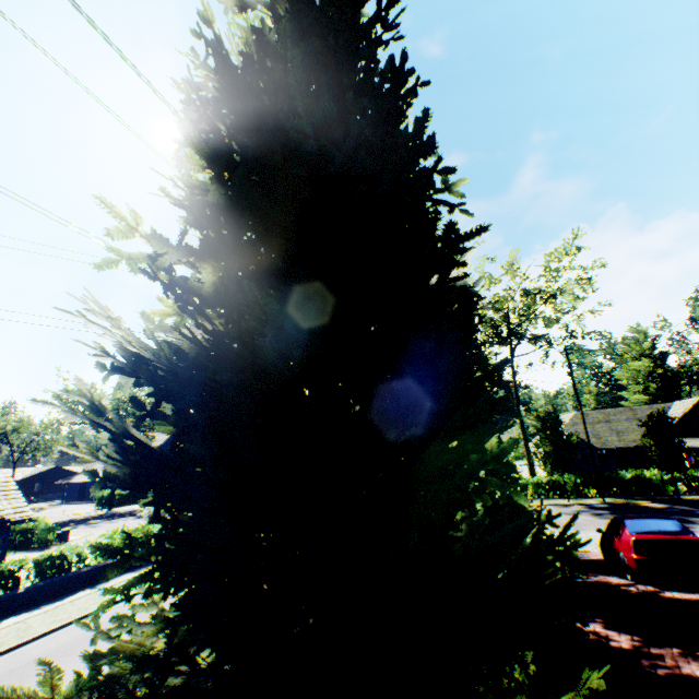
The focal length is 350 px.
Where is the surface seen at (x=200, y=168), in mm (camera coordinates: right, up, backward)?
(-829, 1005, -1942)

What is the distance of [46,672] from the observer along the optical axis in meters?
1.55

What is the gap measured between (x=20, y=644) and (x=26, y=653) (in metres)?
0.82

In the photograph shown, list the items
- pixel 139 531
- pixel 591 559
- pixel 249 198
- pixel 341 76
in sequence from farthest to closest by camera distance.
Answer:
pixel 139 531, pixel 591 559, pixel 341 76, pixel 249 198

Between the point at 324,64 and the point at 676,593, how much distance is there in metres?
12.7

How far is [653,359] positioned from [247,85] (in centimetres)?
8686

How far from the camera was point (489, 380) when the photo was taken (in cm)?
274

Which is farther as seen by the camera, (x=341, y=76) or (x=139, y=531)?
(x=139, y=531)

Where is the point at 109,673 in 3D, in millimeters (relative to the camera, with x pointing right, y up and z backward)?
(-1193, -1612, -1739)

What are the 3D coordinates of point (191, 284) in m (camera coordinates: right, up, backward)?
(-0.93, 0.38, -2.06)

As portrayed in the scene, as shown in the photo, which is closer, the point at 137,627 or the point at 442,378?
the point at 442,378

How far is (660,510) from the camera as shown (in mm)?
22703

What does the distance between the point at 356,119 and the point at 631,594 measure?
39.6 feet

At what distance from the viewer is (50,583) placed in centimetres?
1505

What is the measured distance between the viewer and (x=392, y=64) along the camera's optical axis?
265 cm

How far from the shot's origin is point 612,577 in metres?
10.2

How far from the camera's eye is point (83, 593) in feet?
50.1

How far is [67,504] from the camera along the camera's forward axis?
59.4 meters

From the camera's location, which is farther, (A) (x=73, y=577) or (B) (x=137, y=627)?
(A) (x=73, y=577)

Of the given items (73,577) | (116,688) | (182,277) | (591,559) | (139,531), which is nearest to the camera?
(116,688)

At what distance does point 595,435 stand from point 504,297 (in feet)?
72.7

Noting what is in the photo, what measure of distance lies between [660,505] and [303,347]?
33408 millimetres

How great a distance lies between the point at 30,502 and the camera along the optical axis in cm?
6494
